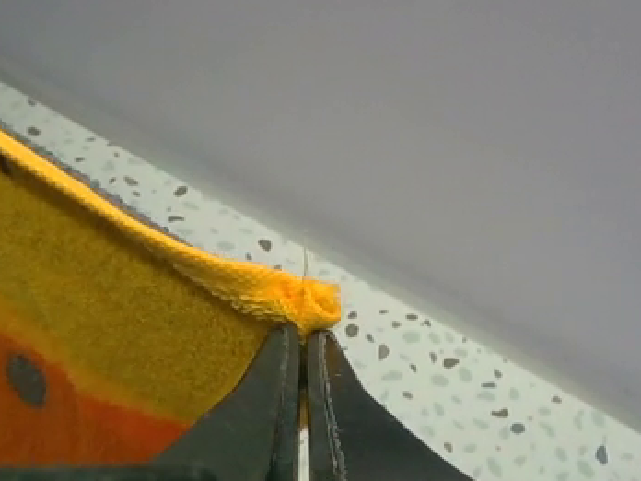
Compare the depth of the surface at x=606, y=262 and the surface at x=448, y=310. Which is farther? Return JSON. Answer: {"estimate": "surface at x=448, y=310"}
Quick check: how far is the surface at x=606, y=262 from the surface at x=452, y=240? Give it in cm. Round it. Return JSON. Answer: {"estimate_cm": 16}
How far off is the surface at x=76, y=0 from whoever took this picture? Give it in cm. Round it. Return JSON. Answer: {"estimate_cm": 86}
